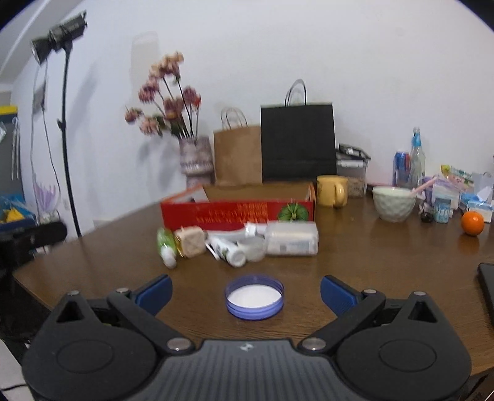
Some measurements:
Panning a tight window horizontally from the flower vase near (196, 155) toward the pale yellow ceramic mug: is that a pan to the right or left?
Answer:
right
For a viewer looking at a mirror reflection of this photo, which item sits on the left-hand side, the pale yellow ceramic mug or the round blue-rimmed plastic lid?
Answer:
the pale yellow ceramic mug
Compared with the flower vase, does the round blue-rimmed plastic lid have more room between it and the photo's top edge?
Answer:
yes
